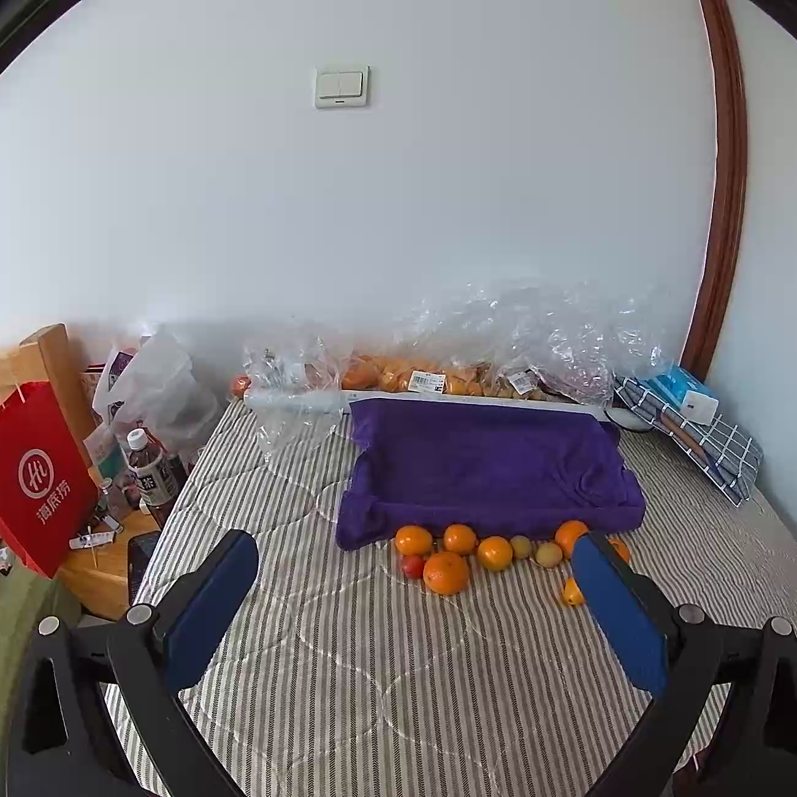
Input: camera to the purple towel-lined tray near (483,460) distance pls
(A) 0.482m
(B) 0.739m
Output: A
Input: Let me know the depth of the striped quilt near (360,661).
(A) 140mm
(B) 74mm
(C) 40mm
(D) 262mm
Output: D
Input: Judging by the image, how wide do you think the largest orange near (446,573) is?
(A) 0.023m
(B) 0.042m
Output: B
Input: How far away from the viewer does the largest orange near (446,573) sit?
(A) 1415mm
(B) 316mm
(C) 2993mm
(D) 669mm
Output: B
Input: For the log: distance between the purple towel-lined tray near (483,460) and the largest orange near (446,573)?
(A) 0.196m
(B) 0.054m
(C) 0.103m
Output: A
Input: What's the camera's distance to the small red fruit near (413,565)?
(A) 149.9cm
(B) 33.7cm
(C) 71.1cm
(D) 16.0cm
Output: B
